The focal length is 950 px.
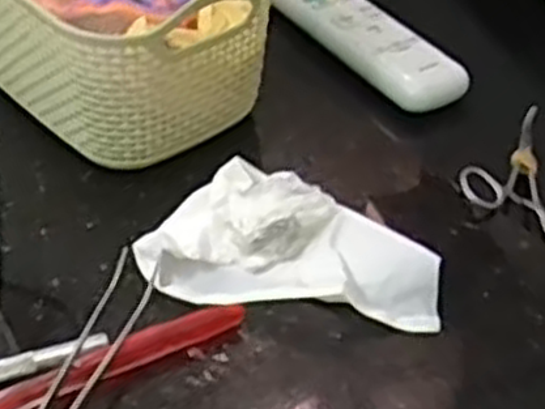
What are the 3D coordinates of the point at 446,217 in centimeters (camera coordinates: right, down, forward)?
(8.2, 0.6, 44.5)

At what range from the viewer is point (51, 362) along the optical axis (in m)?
0.367

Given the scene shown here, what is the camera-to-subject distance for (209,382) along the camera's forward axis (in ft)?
1.214

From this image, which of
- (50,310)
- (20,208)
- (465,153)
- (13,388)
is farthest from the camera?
(465,153)

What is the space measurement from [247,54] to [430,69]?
0.129 meters

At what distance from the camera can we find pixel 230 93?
466 mm

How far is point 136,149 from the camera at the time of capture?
1.473ft

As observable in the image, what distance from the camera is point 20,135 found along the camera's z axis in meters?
0.482

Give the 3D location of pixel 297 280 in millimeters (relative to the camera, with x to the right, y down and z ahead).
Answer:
(11, 32, 404)

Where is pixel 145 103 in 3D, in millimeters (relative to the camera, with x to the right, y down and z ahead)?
(-57, -46, 430)

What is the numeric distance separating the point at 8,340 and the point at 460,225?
20.5cm

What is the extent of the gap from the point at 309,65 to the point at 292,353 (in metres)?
0.247

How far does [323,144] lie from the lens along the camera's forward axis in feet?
1.586

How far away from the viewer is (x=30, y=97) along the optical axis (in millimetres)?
478

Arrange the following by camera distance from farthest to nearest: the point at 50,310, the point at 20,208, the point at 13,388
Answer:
the point at 20,208 → the point at 50,310 → the point at 13,388

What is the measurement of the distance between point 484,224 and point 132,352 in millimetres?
175

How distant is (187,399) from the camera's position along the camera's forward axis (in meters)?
0.363

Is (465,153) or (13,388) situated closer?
(13,388)

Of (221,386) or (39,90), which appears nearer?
(221,386)

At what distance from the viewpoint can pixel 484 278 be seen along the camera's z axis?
41.3cm

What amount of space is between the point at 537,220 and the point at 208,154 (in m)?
0.166

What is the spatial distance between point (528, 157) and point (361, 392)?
0.614 feet

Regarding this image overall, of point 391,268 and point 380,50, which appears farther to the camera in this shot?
point 380,50
